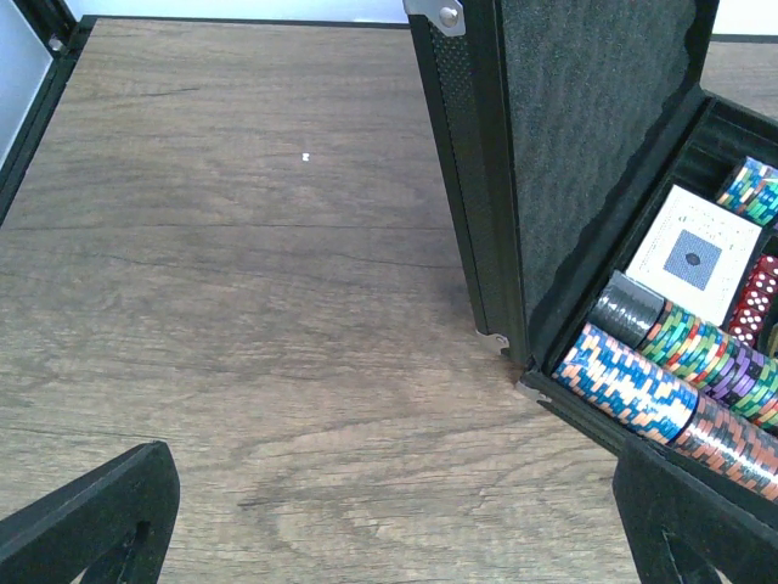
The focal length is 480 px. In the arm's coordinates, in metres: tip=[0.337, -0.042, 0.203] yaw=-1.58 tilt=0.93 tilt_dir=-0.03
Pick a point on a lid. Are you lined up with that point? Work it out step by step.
Lid: pixel (601, 76)
Going straight down, the gripper lands at: (388, 522)
Offset right in the image ≈ 0.107 m
Offset up in the image ≈ 0.198 m
Image right, in the arm's axes = (cos(yaw), sin(yaw)) = (cos(-1.58), sin(-1.58)) = (-0.009, -1.000)
Image up, in the arm's axes = (-sin(yaw), cos(yaw)) = (1.000, -0.009)
Move = offset right · image right + offset up · image up = 0.107 · (-0.009, -1.000) + 0.198 · (1.000, -0.009) = (0.197, -0.109) m
Target = tip + move = (0.337, -0.042) + (0.197, -0.109) = (0.534, -0.151) m
Length of the move = √(0.197² + (-0.109)²) = 0.225 m
Lined up (within 0.02 m)? 0.225 ≥ 0.02, so no
